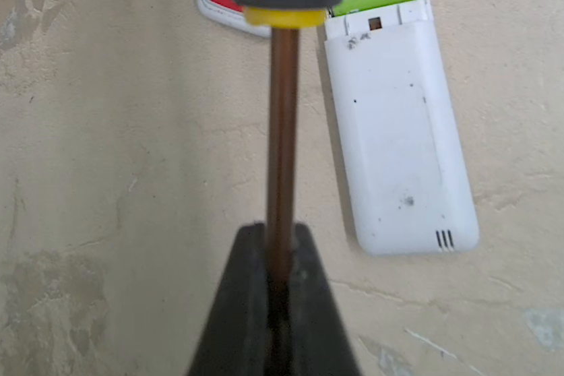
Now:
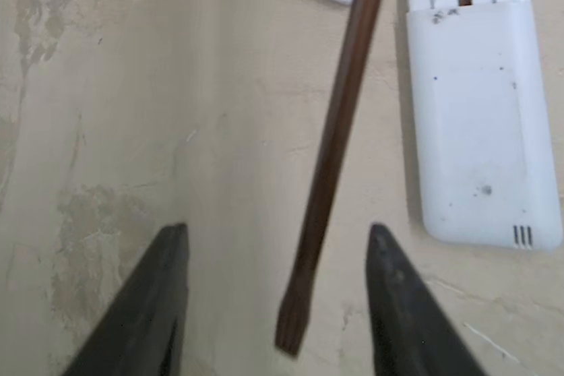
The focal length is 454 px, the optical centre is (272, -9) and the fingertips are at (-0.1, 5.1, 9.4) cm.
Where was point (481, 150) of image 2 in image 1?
[401, 164]
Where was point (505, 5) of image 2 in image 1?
[409, 25]
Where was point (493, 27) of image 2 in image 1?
[401, 47]
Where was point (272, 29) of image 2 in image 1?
[202, 69]
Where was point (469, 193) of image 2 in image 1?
[394, 206]
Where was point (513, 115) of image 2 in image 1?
[425, 127]
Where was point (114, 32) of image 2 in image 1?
[45, 89]
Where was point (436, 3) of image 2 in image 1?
[349, 30]
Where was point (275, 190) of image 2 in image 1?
[222, 228]
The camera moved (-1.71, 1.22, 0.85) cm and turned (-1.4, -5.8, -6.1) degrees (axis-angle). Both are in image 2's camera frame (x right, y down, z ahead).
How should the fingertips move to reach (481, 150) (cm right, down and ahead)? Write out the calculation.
Match in image 1: (401, 164)
Lens distortion: small
Without the rotation = (401, 164) rotated by (1.4, 5.8, 6.1) degrees = (431, 172)
Shift in x = 431 − 481 = -50 px
Pixels from centre = 431 − 272 = 159 px
Depth = (focal length × move right − pixels from centre × move ahead) ÷ shift = (454 × (-1.71) − 159 × 0.85) ÷ (-50) = (-776.34 − 135.15) ÷ (-50) = -911.49 ÷ (-50) = 18.2 cm
Right of the camera ≈ 8.4 cm
Down from the camera ≈ 6.0 cm
Offset = (right, down, depth) − fingertips = (8.4, 6.0, 18.2) − (-0.1, 5.1, 9.4) = (8.5, 0.9, 8.8) cm
Between the fingers? no
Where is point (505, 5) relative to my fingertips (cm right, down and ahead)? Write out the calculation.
Match in image 1: (409, 25)
Lens distortion: small
Without the rotation = (409, 25) rotated by (1.4, 5.8, 6.1) degrees = (456, 32)
Shift in x = 456 − 505 = -49 px
Pixels from centre = 456 − 272 = 184 px
Depth = (focal length × move right − pixels from centre × move ahead) ÷ shift = (454 × (-1.71) − 184 × 0.85) ÷ (-49) = (-776.34 − 156.4) ÷ (-49) = -932.74 ÷ (-49) = 19.0 cm
Right of the camera = (x − centre x) × depth ÷ focal length = (505 − 272) × 19.0 ÷ 454 = 9.8 cm
Down from the camera = (y − centre y) × depth ÷ focal length = (5 − (-9)) × 19.0 ÷ 454 = 0.6 cm
Offset = (right, down, depth) − fingertips = (9.8, 0.6, 19.0) − (-0.1, 5.1, 9.4) = (9.9, -4.5, 9.6) cm
Between the fingers? no
